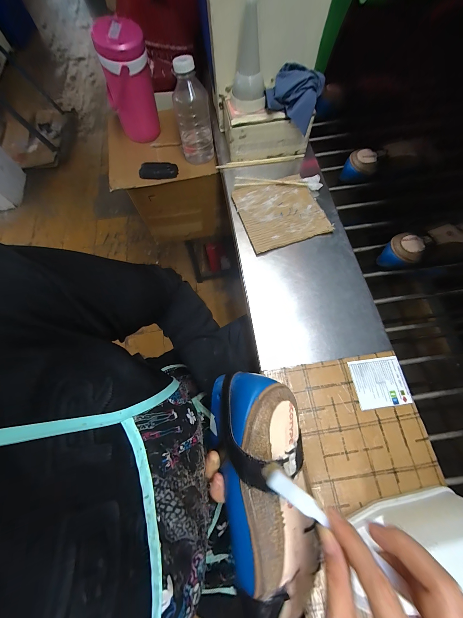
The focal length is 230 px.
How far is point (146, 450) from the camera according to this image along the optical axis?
0.17 m

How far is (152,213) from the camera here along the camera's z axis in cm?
82.5

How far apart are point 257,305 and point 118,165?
609 millimetres

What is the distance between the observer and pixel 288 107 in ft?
1.66

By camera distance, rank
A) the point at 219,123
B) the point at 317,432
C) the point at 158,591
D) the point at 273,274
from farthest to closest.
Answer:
the point at 219,123, the point at 273,274, the point at 317,432, the point at 158,591

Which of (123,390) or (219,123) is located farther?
(219,123)

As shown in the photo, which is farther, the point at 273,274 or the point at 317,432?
the point at 273,274

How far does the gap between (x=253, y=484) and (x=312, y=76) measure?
709mm

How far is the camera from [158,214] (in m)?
0.83

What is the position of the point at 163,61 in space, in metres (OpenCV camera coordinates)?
(-0.213, -0.776, 0.733)

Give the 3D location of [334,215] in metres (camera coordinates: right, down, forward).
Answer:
(0.231, -0.210, 0.522)

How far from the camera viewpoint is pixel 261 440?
19.6cm

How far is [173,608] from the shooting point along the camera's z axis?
15.8 centimetres

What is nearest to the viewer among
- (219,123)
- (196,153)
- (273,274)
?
(273,274)

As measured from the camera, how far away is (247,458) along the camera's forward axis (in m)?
0.20

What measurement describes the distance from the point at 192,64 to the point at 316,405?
808 mm

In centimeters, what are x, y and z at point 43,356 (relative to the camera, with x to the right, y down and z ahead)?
(-11.6, 3.0, 14.4)

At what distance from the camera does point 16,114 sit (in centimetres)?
169.4

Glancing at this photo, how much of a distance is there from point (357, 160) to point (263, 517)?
2.319 ft

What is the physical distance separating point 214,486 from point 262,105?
2.284 ft

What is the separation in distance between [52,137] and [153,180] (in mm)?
1907

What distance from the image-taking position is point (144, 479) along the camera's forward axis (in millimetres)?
167

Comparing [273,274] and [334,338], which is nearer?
[334,338]
